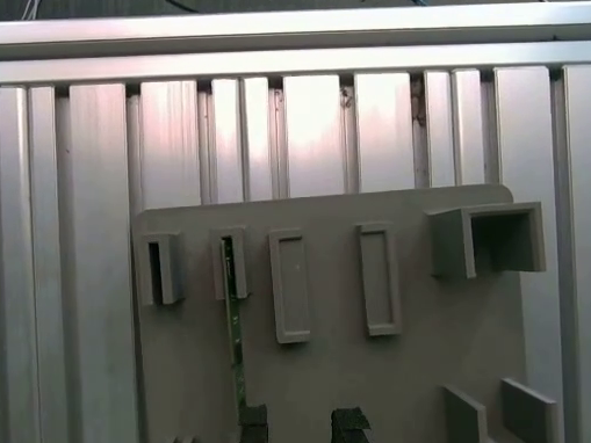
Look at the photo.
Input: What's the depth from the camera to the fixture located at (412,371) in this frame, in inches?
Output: It's roughly 9.7 inches from the lens.
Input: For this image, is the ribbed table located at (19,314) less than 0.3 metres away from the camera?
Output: yes
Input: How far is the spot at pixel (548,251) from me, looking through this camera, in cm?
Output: That's 26.3 centimetres.
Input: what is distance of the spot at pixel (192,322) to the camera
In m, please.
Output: It's 0.241 metres away.
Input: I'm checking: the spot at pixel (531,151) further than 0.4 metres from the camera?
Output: no
